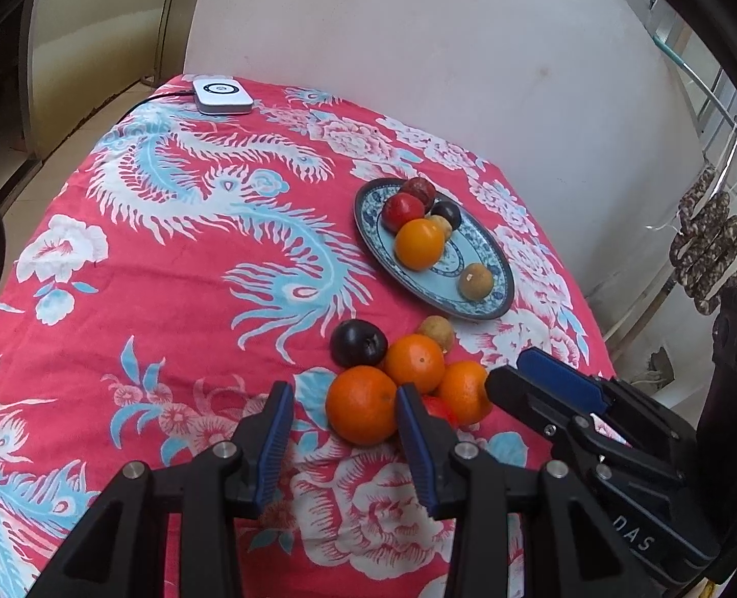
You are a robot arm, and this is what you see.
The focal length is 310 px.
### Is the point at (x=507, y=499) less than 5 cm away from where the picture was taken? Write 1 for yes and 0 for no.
0

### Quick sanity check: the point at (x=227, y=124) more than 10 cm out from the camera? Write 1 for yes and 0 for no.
1

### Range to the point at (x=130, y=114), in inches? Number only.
8.1

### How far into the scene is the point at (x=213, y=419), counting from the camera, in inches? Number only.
4.4

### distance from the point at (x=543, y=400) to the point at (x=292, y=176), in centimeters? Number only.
22.9

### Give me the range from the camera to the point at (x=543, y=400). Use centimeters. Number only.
11.2

